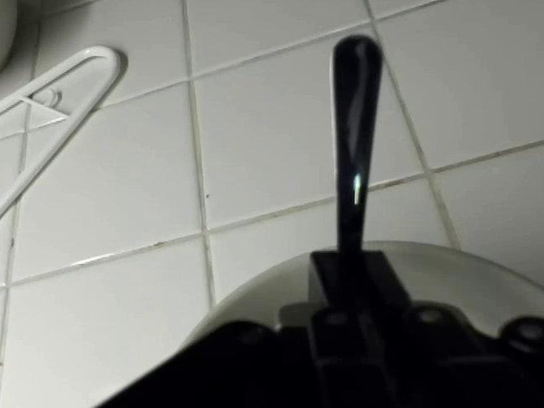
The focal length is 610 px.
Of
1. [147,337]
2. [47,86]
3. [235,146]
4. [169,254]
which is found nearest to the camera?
[147,337]

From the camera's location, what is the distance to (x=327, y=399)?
0.094 metres

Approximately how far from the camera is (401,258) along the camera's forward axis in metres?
0.192

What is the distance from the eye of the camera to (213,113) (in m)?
0.349

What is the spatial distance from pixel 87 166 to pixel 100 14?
136mm

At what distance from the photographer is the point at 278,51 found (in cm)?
36.2

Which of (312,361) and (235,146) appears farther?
(235,146)

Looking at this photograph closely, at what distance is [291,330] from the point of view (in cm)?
13.4

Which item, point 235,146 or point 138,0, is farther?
point 138,0

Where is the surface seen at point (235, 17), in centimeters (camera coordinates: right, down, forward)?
(-2.4, -11.8, 38.9)

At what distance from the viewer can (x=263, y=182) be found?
1.023 ft

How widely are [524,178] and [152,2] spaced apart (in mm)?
274

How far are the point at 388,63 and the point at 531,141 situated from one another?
0.088 meters

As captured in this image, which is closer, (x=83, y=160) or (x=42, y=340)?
(x=42, y=340)

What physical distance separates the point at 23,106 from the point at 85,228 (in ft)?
0.395

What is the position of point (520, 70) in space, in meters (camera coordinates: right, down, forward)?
(0.121, -0.066, 0.308)

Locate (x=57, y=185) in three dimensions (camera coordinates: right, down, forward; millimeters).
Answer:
(-125, -11, 350)

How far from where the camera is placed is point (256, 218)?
0.989 ft

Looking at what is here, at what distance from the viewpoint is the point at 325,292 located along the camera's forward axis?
0.147 meters

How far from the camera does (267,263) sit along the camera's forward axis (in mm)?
286

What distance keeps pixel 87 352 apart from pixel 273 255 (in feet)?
0.327

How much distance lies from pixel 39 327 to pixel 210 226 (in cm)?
9.9

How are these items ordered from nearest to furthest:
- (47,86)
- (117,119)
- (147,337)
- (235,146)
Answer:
(147,337) < (235,146) < (117,119) < (47,86)
